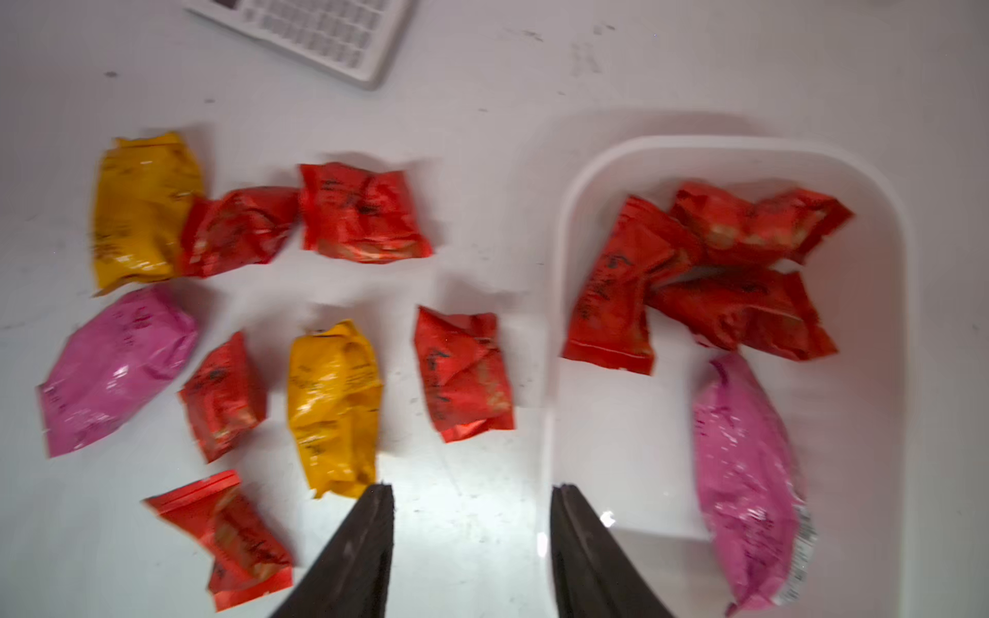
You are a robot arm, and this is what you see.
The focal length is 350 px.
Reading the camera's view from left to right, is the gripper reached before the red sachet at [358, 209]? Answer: no
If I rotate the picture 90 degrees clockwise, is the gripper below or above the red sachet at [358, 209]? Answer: below
